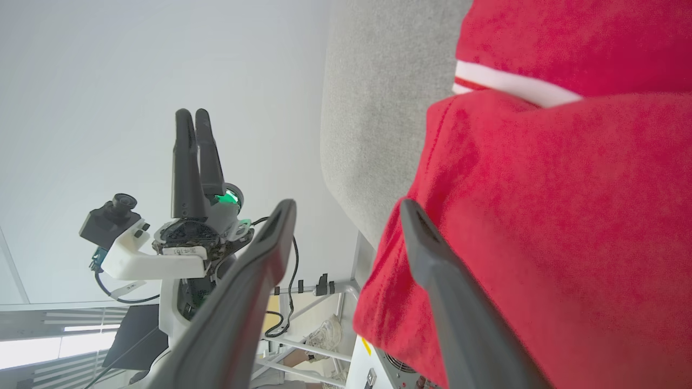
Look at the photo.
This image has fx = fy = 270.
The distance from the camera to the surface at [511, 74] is 11 centimetres.
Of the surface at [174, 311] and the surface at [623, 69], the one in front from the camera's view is the surface at [623, 69].
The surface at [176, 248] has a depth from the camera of 20 centimetres.
